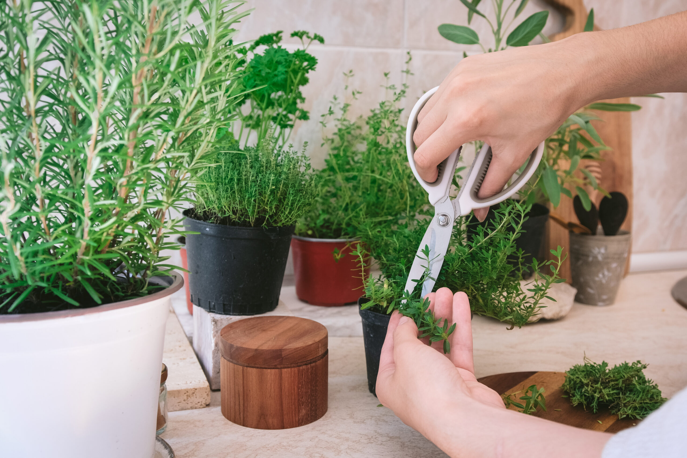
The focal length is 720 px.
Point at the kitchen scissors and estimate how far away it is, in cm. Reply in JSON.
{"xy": [455, 205], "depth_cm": 64.1}
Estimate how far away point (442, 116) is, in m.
0.604
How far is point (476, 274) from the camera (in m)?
0.673
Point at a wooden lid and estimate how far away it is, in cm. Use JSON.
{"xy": [273, 341], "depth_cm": 66.9}
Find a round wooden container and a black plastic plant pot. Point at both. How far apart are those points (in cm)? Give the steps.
Round wooden container: pixel (274, 371), depth: about 65.6 cm
Black plastic plant pot: pixel (236, 266), depth: about 77.2 cm
Offset across the image: about 10.4 cm
Depth offset = 77.2 - 65.6 = 11.6 cm
Total distance = sqrt(offset across the image^2 + depth offset^2) = sqrt(10.4^2 + 11.6^2) = 15.6 cm
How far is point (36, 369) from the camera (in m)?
0.456
